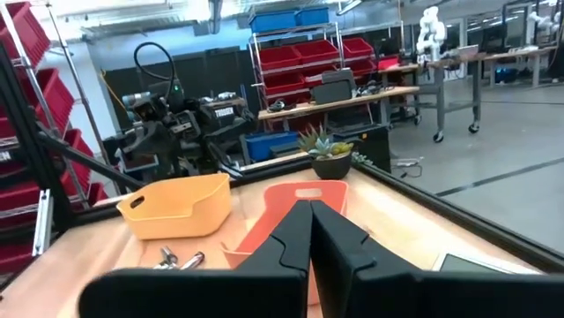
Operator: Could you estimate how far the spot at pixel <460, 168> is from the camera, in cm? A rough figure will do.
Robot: Approximately 257cm.
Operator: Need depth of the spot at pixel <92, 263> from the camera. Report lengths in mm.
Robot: It's roughly 504mm from the lens.
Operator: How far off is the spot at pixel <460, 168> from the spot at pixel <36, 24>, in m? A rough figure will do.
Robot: Around 3.18m.
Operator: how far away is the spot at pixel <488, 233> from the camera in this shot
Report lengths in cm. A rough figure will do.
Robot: I'd say 37cm.
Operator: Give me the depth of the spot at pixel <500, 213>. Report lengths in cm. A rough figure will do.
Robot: That's 182cm.
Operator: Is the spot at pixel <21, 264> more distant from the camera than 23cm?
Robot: yep
